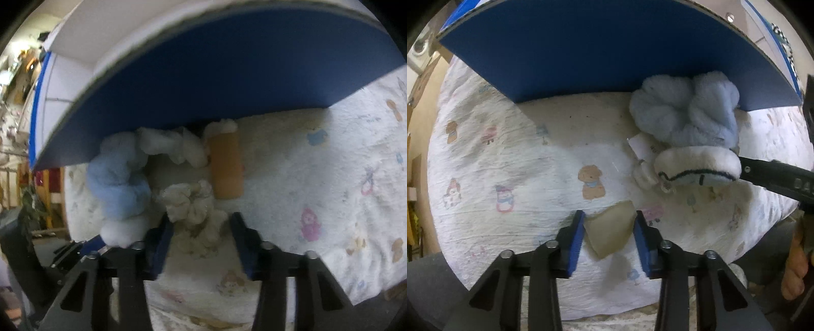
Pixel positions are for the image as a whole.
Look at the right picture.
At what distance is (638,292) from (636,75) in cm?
18.8

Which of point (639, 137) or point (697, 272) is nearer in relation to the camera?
point (697, 272)

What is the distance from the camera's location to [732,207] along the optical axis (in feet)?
0.45

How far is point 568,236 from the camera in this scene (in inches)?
3.47

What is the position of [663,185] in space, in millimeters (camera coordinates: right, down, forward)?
(45, 9, 124)

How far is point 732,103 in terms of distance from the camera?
73 millimetres

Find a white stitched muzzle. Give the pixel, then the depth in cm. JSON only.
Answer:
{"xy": [699, 163], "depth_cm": 8.3}

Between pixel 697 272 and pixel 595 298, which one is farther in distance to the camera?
pixel 595 298

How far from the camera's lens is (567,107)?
0.13m

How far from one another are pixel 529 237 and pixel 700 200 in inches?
6.24

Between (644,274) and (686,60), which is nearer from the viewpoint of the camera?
(686,60)

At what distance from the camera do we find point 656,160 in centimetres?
11.6

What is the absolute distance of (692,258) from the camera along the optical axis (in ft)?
0.23

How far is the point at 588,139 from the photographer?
0.13 metres

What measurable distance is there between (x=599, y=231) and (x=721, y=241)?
137mm

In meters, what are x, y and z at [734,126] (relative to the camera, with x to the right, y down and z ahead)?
(0.082, -0.031, 0.075)

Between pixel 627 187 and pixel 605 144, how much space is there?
1.56 inches

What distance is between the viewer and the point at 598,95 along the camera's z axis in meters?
0.13
